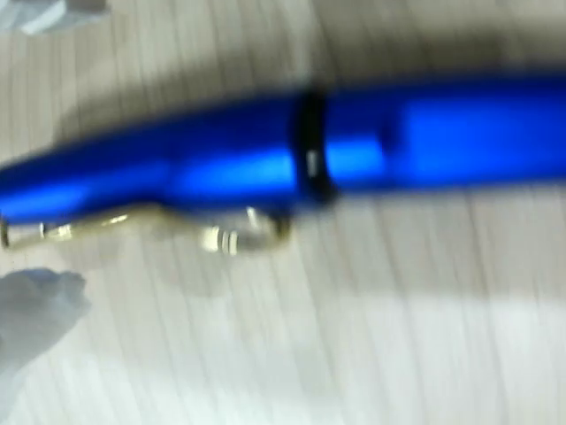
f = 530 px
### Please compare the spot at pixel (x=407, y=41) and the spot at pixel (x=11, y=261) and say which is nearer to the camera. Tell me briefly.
The spot at pixel (x=407, y=41).

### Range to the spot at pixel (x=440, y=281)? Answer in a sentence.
The camera is 48 millimeters from the spot at pixel (x=440, y=281).

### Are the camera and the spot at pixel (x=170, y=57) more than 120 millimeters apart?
No.

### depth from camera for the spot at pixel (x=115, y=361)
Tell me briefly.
Close to 75 millimeters.

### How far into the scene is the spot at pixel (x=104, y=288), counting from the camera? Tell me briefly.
Depth: 75 millimeters.

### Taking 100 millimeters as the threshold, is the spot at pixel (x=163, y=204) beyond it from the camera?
No.

